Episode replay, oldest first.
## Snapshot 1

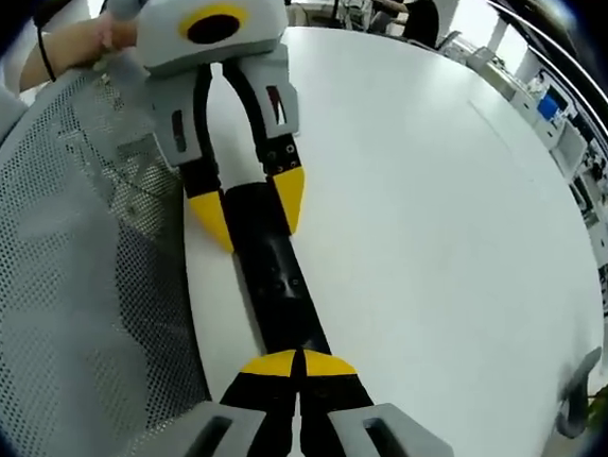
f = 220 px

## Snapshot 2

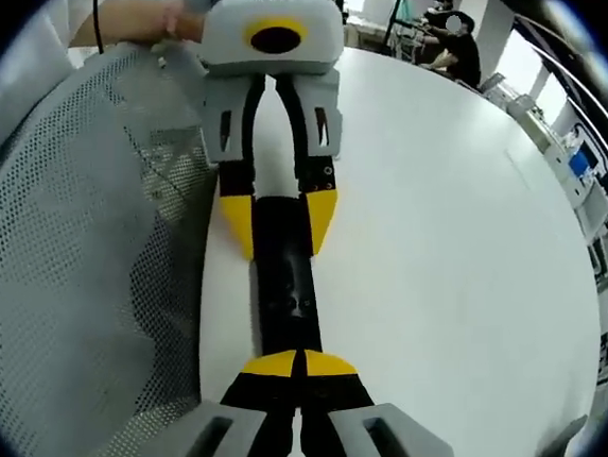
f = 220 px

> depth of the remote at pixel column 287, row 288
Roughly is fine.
about 140 millimeters
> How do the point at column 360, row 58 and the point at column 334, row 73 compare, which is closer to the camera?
the point at column 334, row 73
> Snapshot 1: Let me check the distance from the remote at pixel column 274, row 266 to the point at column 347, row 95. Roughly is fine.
about 262 millimeters
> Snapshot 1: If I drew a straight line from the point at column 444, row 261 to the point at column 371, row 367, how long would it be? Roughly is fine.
about 108 millimeters
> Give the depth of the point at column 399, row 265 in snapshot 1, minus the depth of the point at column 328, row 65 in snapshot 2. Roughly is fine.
57 millimeters
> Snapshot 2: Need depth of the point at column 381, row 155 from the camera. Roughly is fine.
about 241 millimeters
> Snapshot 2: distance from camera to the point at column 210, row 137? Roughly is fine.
about 122 millimeters
